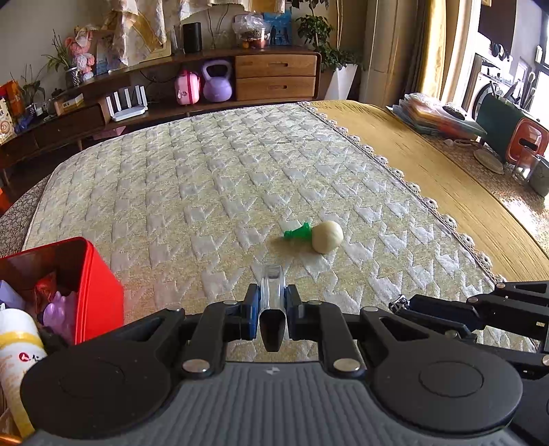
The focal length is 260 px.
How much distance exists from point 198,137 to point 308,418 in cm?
41.5

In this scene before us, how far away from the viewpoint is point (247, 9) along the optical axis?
1140 mm

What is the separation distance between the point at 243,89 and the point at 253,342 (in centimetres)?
150.3

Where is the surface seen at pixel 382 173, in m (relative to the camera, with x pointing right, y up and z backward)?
(0.153, 0.076, -0.327)

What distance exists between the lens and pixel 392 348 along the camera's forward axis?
60 mm

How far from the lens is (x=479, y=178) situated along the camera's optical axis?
0.35 metres

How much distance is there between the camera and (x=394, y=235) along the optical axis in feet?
0.81

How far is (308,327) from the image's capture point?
0.311 feet

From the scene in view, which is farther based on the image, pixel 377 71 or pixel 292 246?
pixel 377 71

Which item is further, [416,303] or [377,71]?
[377,71]

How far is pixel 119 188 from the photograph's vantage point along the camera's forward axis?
29.8 cm

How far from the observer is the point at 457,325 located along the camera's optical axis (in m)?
0.11

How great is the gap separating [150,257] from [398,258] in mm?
237

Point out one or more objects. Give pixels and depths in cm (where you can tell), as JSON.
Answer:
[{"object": "red box", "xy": [93, 278], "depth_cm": 14.5}, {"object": "orange box", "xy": [525, 141]}, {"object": "white bottle", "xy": [17, 360]}, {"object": "pale quilted mat", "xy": [206, 178], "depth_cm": 30.9}, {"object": "yellow cloth", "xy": [446, 178], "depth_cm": 33.4}, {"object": "wooden sideboard", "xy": [275, 75], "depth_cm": 134.1}]

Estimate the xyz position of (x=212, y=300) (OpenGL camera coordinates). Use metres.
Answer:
(-0.047, -0.057, -0.196)

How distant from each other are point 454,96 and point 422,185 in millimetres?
1669

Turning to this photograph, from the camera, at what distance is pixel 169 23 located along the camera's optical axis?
1.09 m

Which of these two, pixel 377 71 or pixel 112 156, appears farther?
pixel 377 71
